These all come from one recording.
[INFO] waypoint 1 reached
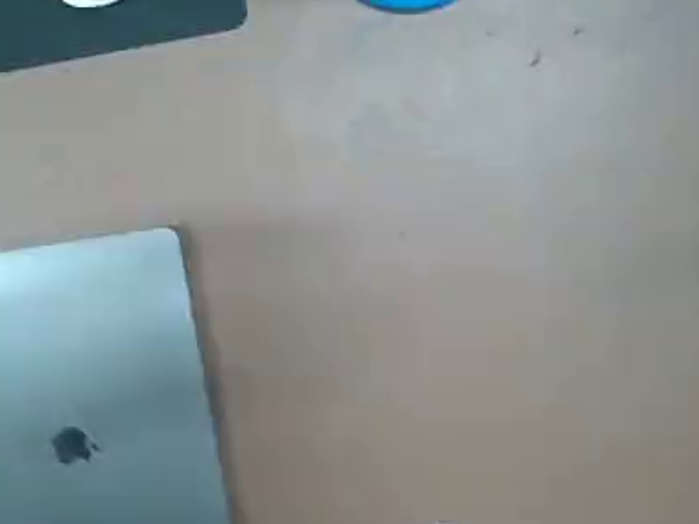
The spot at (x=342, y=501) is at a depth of 54.0cm.
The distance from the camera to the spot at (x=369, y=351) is 52.6cm.
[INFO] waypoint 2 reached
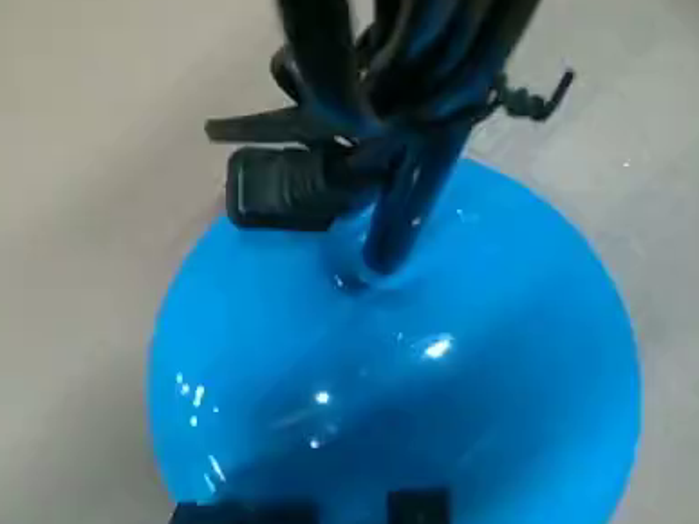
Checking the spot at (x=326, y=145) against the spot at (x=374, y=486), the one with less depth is the spot at (x=326, y=145).
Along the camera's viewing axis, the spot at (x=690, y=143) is 22.5cm out.
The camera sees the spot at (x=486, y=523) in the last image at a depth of 18.8cm.
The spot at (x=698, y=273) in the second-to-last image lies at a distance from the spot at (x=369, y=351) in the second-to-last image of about 24.9cm.
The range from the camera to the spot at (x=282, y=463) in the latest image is 19.2cm.
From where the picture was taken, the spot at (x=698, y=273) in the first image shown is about 53.9cm away.
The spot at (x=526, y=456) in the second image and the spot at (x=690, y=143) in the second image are 11.0cm apart.
